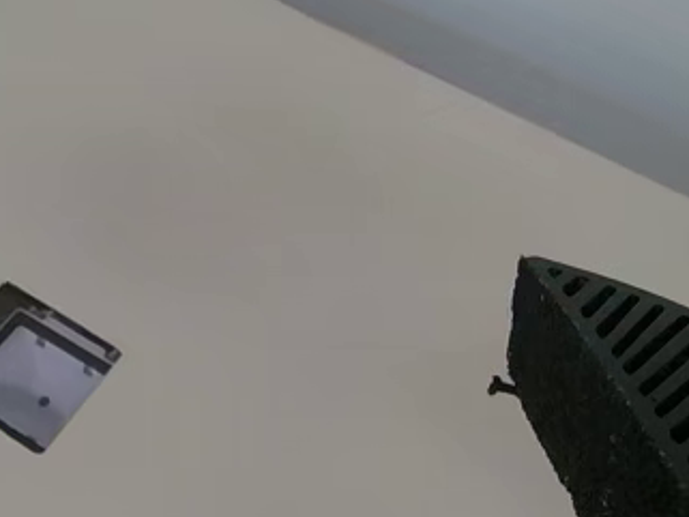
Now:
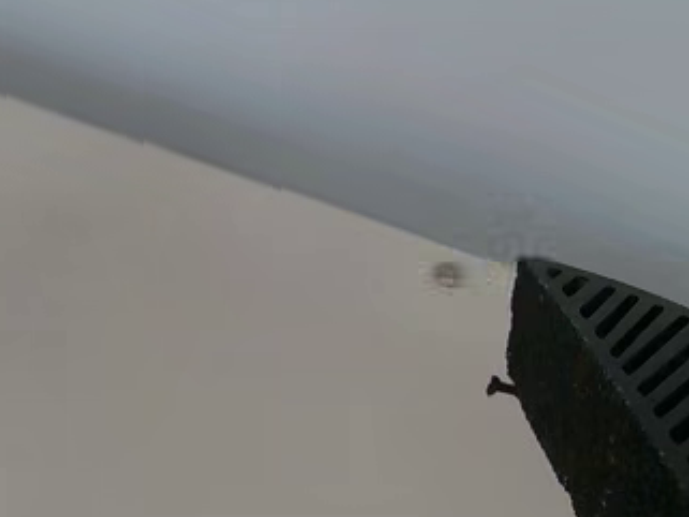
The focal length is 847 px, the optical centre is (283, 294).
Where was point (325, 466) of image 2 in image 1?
hidden
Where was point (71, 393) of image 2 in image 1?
[332, 313]
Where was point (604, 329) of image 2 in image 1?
on the gripper
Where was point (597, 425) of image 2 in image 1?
on the gripper
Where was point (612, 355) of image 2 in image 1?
on the gripper
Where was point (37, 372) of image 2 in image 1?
[301, 286]
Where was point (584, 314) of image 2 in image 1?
on the gripper
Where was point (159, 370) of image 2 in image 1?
[423, 304]
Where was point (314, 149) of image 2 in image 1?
[609, 89]
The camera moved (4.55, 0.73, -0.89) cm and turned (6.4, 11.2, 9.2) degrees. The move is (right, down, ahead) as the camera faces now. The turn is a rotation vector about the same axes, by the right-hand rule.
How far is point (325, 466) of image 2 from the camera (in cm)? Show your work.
Same point in image 1: hidden, so can't triangulate
Depth ≈ 34.7 cm
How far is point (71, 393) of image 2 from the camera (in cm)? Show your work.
Same point in image 1: (332, 313)
Lens distortion: small
Without the rotation = (332, 313) rotated by (-6.4, -11.2, -9.2) degrees = (176, 414)
Parallax in x = 176 - 71 = 105 px
Pixels from centre = 176 - 283 = -107 px
Depth = (focal length · move right - pixels from centre · move ahead) / parallax = (847 · 4.55 - (-107) · (-0.89)) / 105 = (3853.85 - 95.23) / 105 = 3758.62 / 105 = 35.8 cm
